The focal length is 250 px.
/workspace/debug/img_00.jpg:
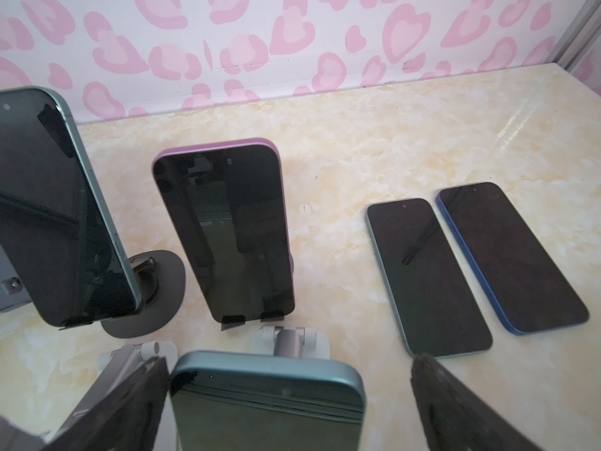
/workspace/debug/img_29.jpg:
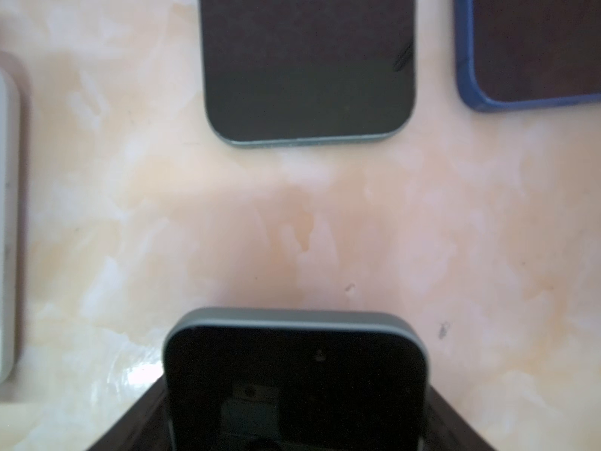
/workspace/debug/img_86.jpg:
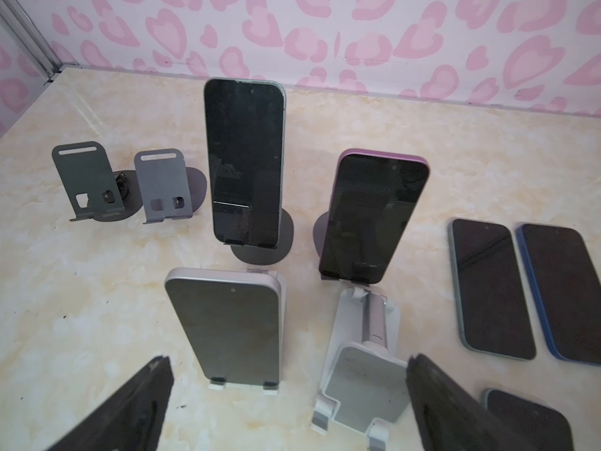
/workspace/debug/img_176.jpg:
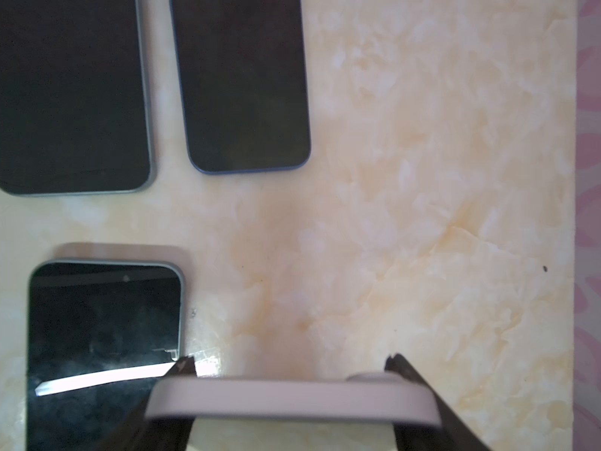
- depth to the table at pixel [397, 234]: 18.2cm
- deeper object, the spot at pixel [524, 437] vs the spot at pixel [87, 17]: the spot at pixel [524, 437]
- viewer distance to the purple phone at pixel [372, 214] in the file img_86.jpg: 23.0cm
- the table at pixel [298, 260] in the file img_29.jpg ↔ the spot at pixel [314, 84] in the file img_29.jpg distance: 5.7cm
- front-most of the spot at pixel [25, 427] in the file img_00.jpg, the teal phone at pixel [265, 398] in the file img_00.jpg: the teal phone at pixel [265, 398] in the file img_00.jpg
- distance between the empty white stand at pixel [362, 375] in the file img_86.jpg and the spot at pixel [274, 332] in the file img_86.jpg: 7.8cm
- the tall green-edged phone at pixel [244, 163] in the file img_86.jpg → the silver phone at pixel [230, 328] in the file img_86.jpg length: 13.4cm
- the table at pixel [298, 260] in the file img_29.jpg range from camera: 9.4cm
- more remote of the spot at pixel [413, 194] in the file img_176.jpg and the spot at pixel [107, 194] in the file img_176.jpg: the spot at pixel [413, 194] in the file img_176.jpg
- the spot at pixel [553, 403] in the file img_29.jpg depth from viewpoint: 10.4cm
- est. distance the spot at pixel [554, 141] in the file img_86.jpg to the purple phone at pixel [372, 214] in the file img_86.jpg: 40.0cm
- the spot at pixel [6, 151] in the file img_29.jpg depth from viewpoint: 8.2cm
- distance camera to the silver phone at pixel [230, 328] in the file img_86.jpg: 17.3cm
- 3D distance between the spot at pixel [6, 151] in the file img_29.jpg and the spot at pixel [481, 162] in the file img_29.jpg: 16.7cm
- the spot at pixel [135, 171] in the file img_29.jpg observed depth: 8.9cm
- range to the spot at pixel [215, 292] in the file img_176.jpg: 14.9cm
